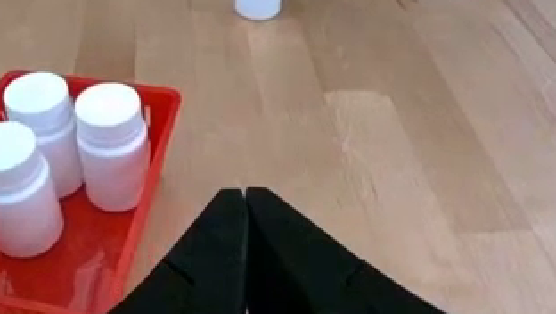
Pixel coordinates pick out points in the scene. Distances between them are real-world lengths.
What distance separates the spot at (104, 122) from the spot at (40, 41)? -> around 0.208 metres
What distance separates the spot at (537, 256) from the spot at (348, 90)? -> around 0.166 metres
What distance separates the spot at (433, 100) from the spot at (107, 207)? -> around 0.252 metres
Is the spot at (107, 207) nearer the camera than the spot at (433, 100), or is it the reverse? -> the spot at (107, 207)
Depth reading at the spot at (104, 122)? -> around 0.298 metres
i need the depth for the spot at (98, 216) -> around 0.340 metres
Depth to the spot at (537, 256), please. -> around 0.360 metres
